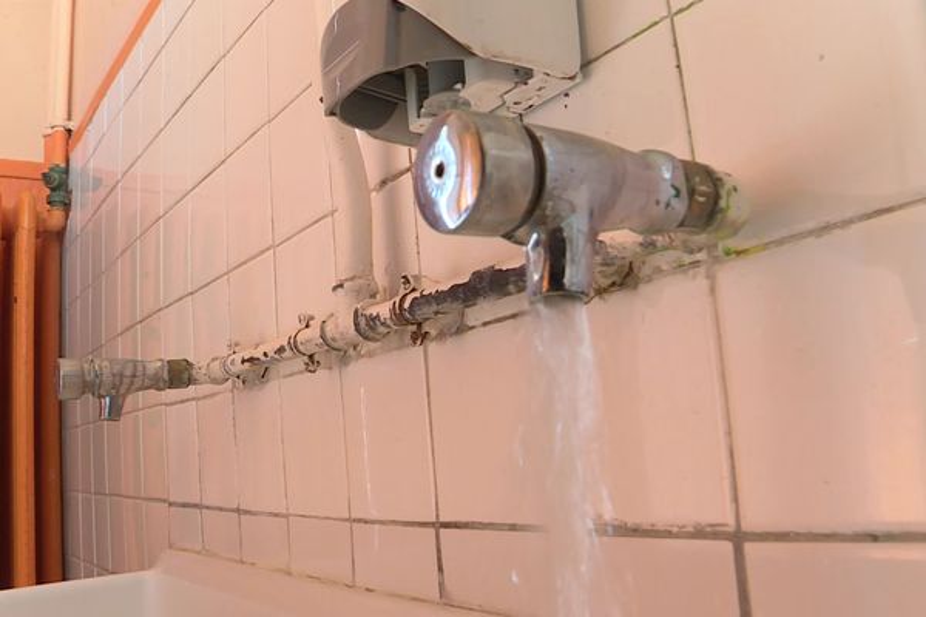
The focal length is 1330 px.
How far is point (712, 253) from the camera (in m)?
0.72
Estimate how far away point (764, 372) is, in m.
0.70
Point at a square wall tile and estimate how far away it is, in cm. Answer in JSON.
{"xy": [653, 415], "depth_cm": 75.2}
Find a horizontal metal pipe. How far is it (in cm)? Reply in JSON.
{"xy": [332, 330], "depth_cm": 98.6}
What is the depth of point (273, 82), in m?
1.21
